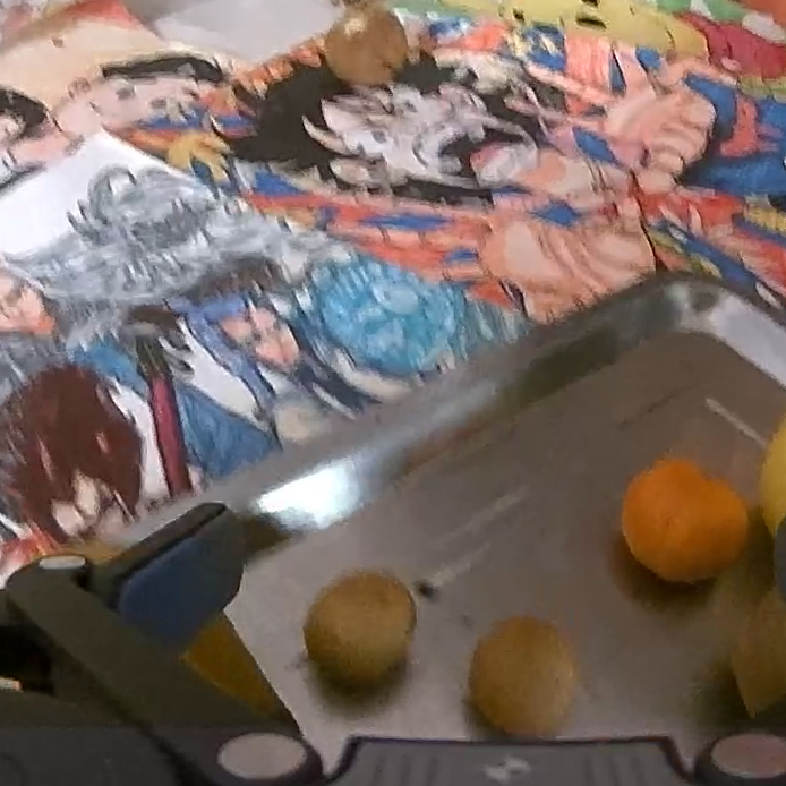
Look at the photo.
The small round tan-brown fruit at (x=523, y=669) is fixed in place. Closer to the camera or farther from it: which way does the small brown nut-like fruit at (x=366, y=45) have to go to reach it?
closer
On the image's horizontal axis, does the small round tan-brown fruit at (x=523, y=669) fall left or right of the small brown nut-like fruit at (x=366, y=45)?
right
Would you say the small brown nut-like fruit at (x=366, y=45) is wider than 8 centimetres? Write 1 for yes and 0 for no.
0
The small brown nut-like fruit at (x=366, y=45) stays where it is. Does the small round tan-brown fruit at (x=523, y=669) need to move up or down in the image to get there?
up
